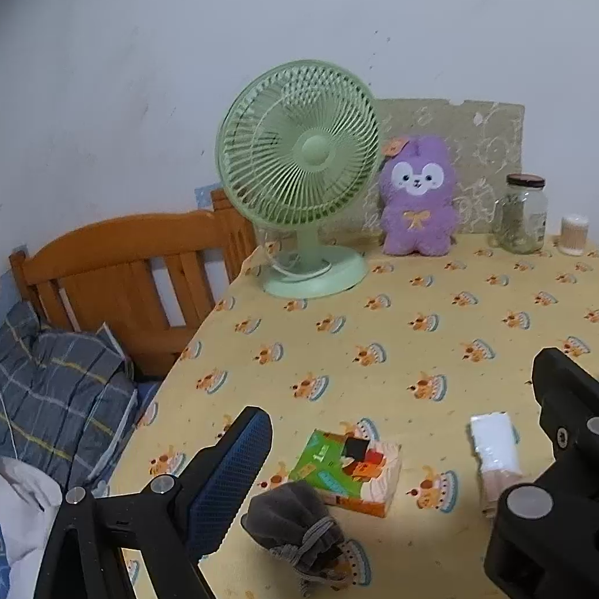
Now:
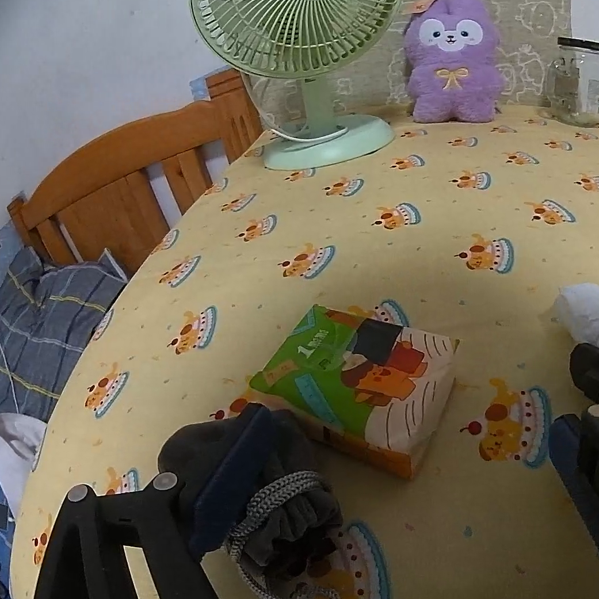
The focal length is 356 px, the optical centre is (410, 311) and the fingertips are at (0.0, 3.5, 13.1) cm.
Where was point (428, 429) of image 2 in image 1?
[390, 492]
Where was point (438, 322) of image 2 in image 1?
[395, 433]
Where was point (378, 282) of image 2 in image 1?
[358, 406]
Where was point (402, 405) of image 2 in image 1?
[376, 481]
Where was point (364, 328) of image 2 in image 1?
[349, 442]
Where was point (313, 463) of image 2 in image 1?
[331, 511]
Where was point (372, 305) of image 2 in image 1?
[355, 421]
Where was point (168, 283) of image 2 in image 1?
[205, 389]
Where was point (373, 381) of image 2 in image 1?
[359, 471]
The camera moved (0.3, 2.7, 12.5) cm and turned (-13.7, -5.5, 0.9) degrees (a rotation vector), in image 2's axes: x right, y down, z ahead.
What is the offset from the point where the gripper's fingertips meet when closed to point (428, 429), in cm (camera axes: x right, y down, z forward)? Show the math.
In image 1: (390, 492)
Lens distortion: too large to triangulate
Estimated depth ≈ 12.1 cm
Right of the camera ≈ 0.6 cm
Down from the camera ≈ 4.2 cm
From the fingertips = (right, down, depth) − fingertips = (0.6, 4.2, 12.1) − (0.0, 3.5, 13.1) = (0.6, 0.7, -1.0) cm
Between the fingers? yes
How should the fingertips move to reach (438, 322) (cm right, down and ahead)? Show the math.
In image 1: (395, 433)
Lens distortion: too large to triangulate
Estimated depth ≈ 17.8 cm
Right of the camera = (x − centre x) × depth ÷ focal length = (438 − 410) × 17.8 ÷ 356 = 1.4 cm
Down from the camera = (y − centre y) × depth ÷ focal length = (322 − 311) × 17.8 ÷ 356 = 0.6 cm
From the fingertips = (right, down, depth) − fingertips = (1.4, 0.6, 17.8) − (0.0, 3.5, 13.1) = (1.4, -2.9, 4.7) cm
Between the fingers? no
